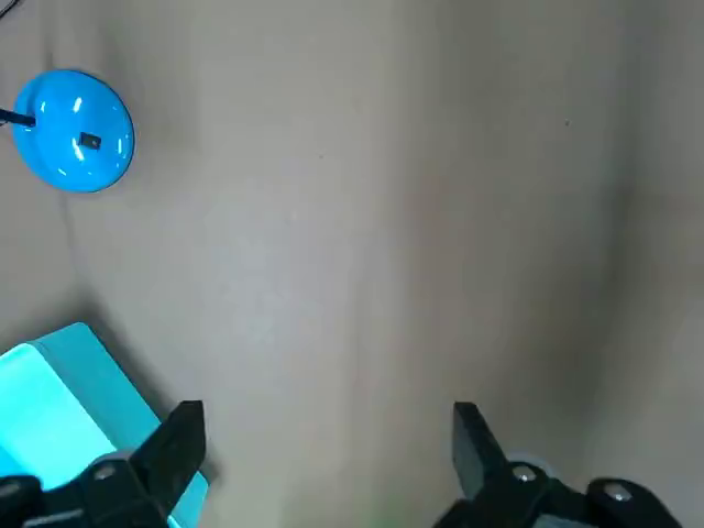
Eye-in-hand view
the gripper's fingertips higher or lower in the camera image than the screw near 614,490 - Higher
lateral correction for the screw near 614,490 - Right
